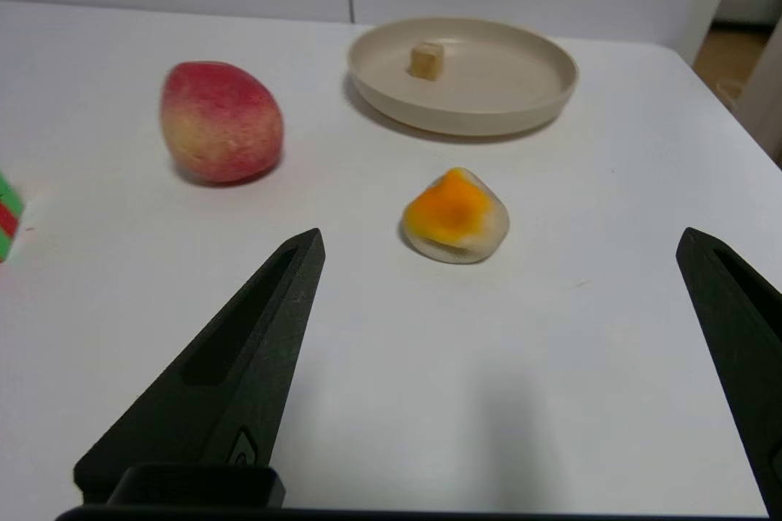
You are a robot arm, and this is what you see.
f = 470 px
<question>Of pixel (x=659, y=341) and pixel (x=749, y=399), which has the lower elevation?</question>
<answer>pixel (x=659, y=341)</answer>
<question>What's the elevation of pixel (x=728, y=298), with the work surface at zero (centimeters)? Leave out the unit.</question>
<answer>13.8</answer>
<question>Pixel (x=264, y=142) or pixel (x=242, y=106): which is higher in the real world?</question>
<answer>pixel (x=242, y=106)</answer>
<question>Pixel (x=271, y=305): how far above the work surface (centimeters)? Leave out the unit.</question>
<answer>13.1</answer>
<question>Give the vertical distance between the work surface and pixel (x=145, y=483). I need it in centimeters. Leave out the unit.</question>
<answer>14.3</answer>
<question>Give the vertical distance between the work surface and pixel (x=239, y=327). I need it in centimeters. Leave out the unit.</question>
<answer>13.1</answer>
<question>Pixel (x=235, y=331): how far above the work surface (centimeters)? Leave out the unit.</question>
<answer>13.2</answer>
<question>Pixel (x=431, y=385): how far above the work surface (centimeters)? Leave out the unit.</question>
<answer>0.0</answer>
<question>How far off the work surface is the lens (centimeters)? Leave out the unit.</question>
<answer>20.9</answer>
